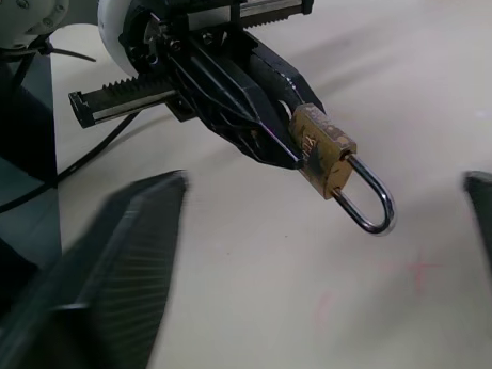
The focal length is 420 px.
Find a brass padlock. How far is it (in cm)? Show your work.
Pixel: (330, 159)
Edges: (319, 191), (356, 156)
Apparent size = √((356 − 319)² + (191 − 156)²) = 51 px
Real size ≈ 1.5 cm
Distance from the camera = focal length × real size / apparent size = 420 × 1.5 / 51 = 12.4 cm
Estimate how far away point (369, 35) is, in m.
0.343
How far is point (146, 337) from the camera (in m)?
0.072
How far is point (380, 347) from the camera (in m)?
0.198
